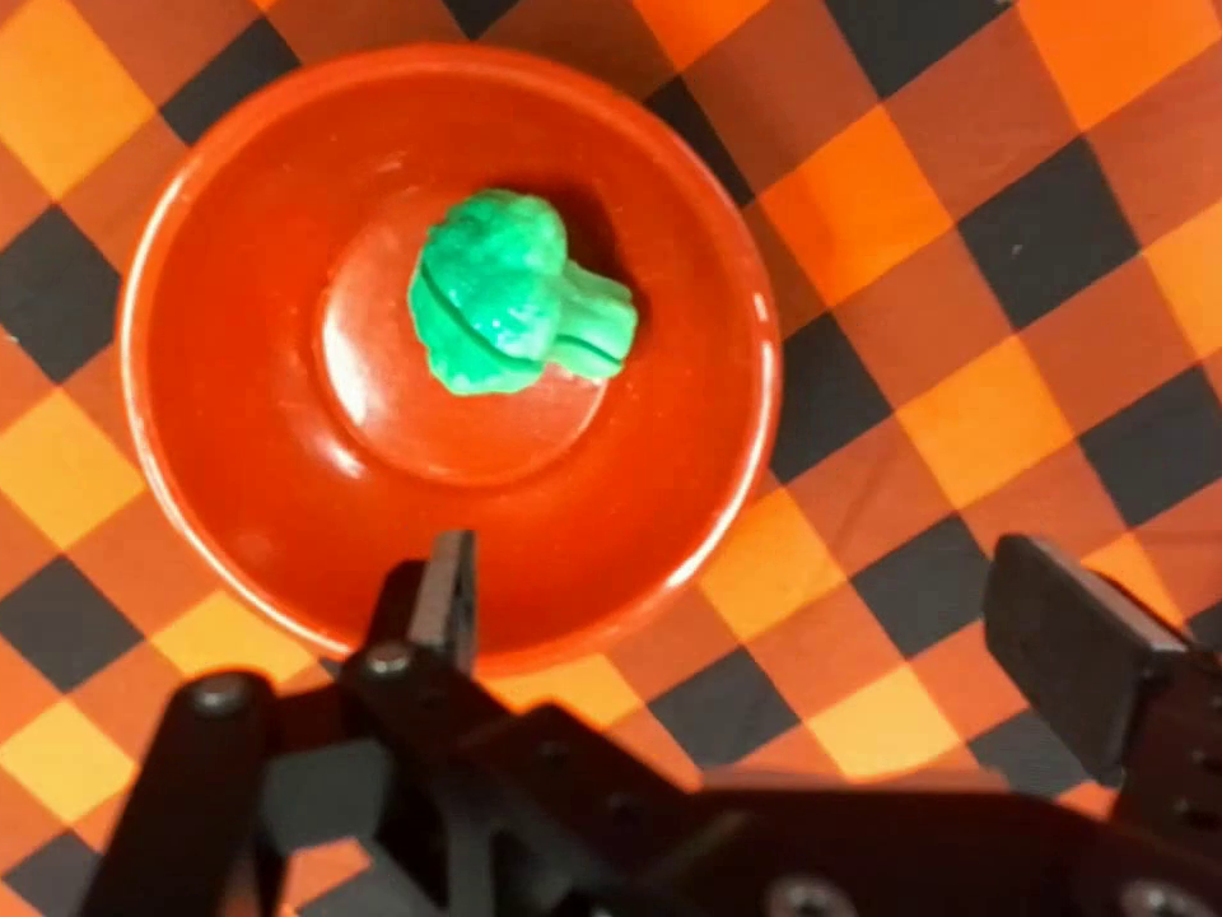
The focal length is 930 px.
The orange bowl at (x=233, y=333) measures 6 inches across.
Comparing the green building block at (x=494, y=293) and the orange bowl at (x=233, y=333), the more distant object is the orange bowl.
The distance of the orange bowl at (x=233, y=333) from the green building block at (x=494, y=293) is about 4 inches.
